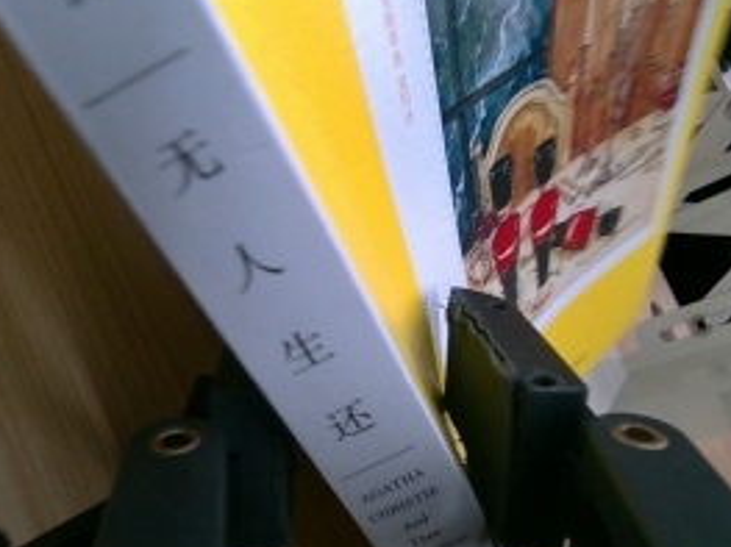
(1) What's the z-distance of the spot at [112, 23] from the camera in centimeters? Round it. Return JSON.
Solution: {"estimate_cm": 6}
(2) How much distance separates the camera from the spot at [145, 1] in centimeters? Round it. Return JSON.
Solution: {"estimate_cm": 6}
(3) What's the z-distance of the spot at [129, 159] from the camera in centimeters? Round it. Return JSON.
Solution: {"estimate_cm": 6}
(4) How far away does the spot at [560, 381] sit from the point where this was shot in centimeters? Round it. Return JSON.
Solution: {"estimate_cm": 7}
(5) Is it the spot at [387, 476] or the spot at [65, 148] that's farther from the camera? Return JSON.
Solution: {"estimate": "spot at [65, 148]"}
(6) Say the depth of the spot at [1, 120]. Use centimeters. Round it. Return JSON.
Solution: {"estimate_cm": 10}
(7) Give the 3D distance separating the spot at [65, 148] and the spot at [112, 23]. Use centimeters. Round it. Return JSON.
Solution: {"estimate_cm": 6}
